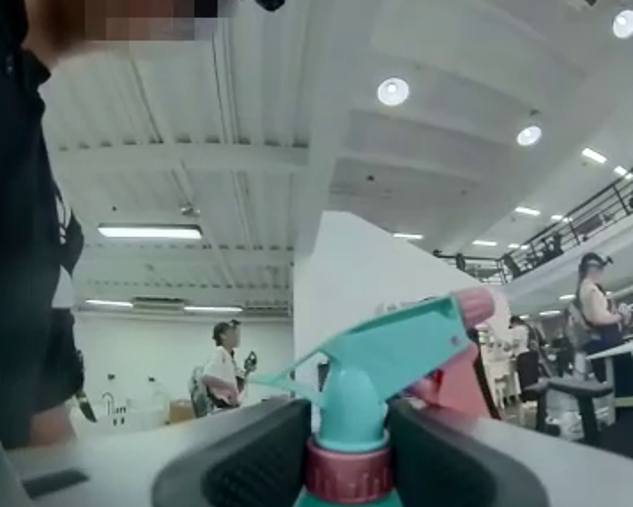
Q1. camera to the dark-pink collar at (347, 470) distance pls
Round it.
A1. approximately 8 centimeters

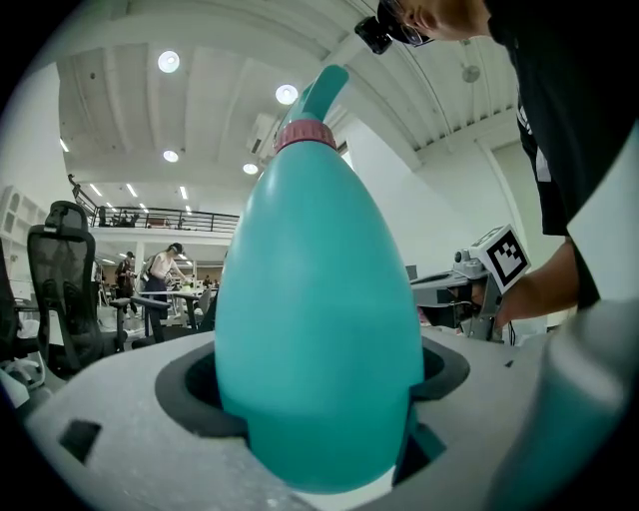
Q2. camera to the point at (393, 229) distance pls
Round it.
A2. approximately 168 centimeters

